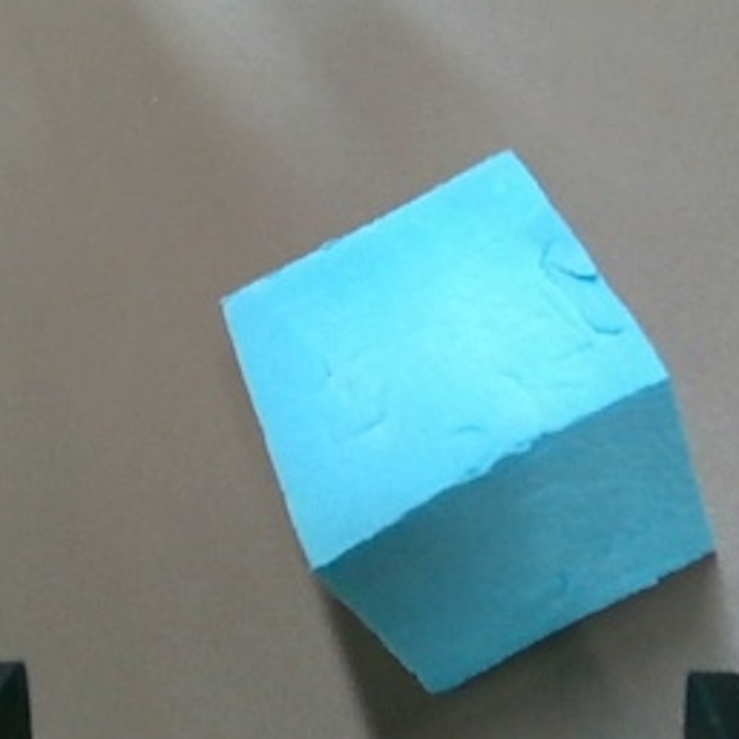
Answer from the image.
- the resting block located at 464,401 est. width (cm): 6.0
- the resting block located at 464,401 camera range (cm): 17.3
